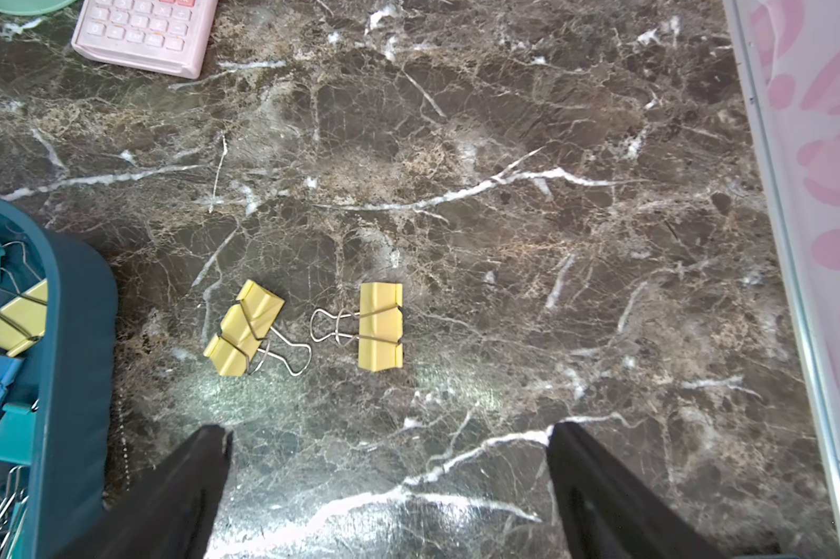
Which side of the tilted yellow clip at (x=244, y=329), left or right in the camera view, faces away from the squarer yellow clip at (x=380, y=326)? Left.
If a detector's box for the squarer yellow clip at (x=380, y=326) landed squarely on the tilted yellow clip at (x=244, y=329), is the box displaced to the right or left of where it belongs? Left.
